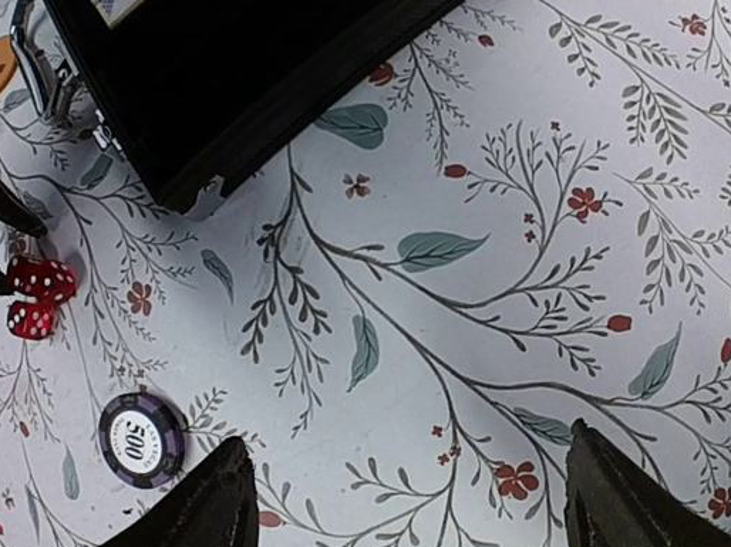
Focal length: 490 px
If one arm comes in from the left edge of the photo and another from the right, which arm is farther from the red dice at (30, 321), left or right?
right
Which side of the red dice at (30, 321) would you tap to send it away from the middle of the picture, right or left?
right
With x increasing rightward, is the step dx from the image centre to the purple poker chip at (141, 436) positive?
no
